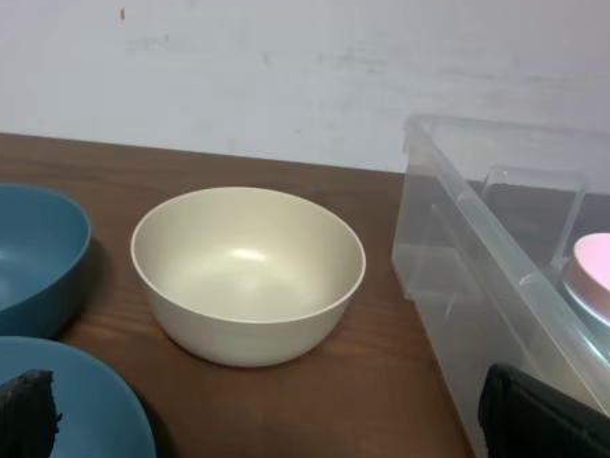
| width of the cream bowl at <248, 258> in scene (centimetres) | 15.5 |
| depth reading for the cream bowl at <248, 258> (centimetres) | 39.9 |
